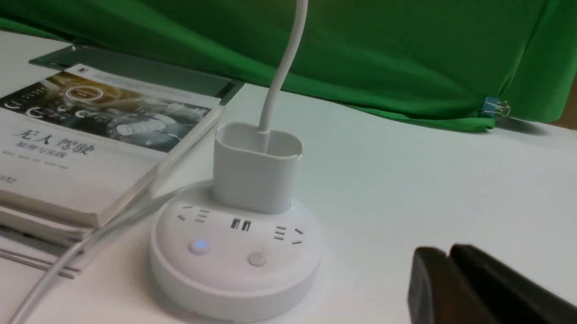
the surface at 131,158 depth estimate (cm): 36.6
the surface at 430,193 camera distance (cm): 45.6
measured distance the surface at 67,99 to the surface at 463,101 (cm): 54.6
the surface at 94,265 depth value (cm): 30.1
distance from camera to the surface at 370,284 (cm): 33.1
